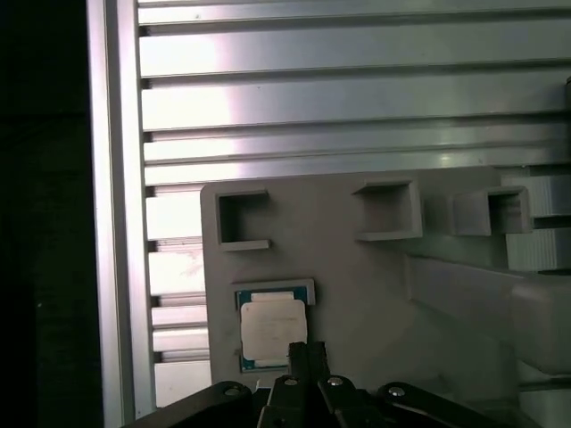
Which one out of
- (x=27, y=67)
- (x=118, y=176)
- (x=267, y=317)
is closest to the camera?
(x=267, y=317)

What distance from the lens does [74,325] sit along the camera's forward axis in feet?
3.536

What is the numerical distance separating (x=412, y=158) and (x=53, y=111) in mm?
1175

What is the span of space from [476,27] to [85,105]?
3.699 feet

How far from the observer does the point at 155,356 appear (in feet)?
0.834

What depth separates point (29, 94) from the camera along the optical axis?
1.070 metres

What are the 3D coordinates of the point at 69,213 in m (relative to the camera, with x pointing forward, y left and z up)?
(1.081, 0.664, 0.016)

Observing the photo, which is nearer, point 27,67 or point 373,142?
point 373,142

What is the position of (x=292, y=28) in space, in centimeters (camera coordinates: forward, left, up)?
(26.2, -0.6, 14.3)

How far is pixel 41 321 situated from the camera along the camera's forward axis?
1.076 m

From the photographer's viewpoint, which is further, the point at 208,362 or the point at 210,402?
the point at 208,362

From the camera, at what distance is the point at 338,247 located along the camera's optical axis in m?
0.251

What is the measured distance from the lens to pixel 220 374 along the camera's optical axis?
24.6 cm

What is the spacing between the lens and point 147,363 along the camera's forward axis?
25.2 cm

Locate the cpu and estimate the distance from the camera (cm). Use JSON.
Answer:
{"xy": [272, 329], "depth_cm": 23.3}

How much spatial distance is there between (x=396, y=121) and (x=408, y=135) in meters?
0.013

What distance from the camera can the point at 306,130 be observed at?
10.27 inches

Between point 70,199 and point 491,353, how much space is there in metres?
1.167
